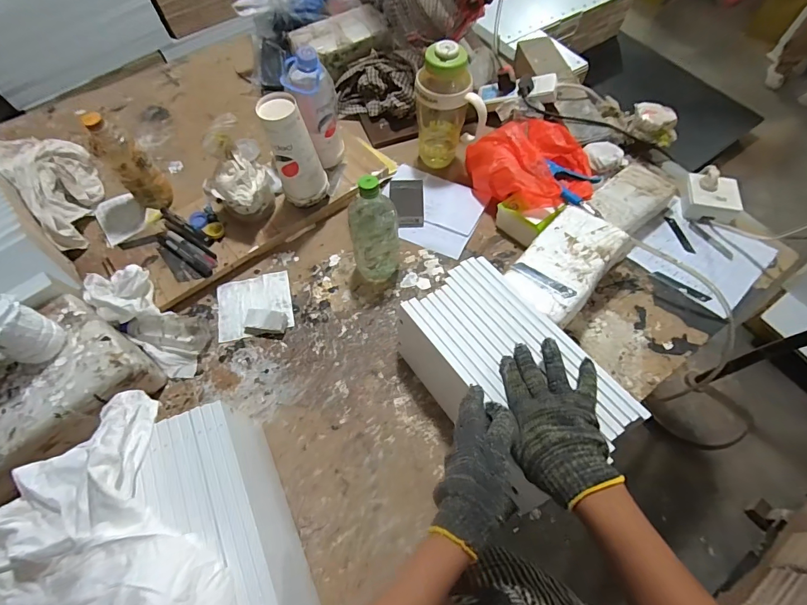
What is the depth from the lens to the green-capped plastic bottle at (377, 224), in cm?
67.7
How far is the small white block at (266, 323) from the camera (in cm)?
70.0
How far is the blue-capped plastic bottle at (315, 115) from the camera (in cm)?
74.9
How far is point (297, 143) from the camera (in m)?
0.67
